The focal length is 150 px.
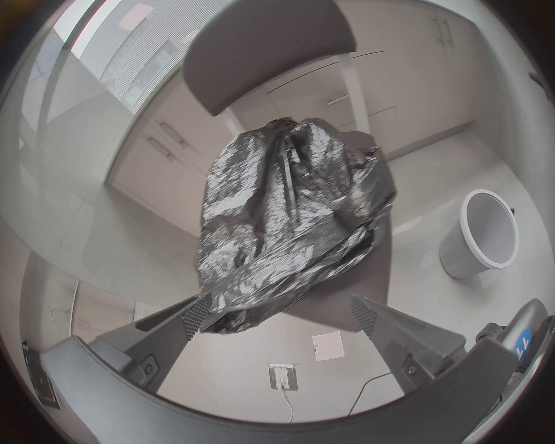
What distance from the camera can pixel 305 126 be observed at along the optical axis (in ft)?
0.729

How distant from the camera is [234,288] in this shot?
0.154 meters

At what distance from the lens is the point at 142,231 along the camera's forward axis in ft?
1.883

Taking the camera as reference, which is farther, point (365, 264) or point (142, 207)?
point (142, 207)

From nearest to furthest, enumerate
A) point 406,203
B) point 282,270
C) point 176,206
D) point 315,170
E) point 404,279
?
point 282,270, point 315,170, point 404,279, point 406,203, point 176,206

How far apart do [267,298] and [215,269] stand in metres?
0.102

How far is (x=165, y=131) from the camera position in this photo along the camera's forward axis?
388mm

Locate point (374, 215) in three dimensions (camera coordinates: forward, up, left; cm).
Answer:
(13.8, 0.7, -10.0)

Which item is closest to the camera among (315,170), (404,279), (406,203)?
(315,170)

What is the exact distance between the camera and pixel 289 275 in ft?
0.450

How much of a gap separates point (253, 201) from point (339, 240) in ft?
0.476

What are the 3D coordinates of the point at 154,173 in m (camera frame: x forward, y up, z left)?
(0.496, 0.205, 0.513)

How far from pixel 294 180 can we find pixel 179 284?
2.614 feet

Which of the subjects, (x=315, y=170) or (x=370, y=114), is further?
(x=370, y=114)

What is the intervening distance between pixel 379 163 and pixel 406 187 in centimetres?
66.8

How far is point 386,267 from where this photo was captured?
0.484 ft

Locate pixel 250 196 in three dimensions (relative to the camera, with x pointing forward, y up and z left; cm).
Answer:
(23.3, 4.1, 4.4)

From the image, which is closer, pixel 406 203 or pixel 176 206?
pixel 406 203

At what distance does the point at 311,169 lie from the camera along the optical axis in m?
0.215

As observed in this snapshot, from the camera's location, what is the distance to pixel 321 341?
0.449 m

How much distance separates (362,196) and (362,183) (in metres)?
0.016

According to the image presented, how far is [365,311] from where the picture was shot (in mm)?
71

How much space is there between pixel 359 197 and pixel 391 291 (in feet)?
1.662
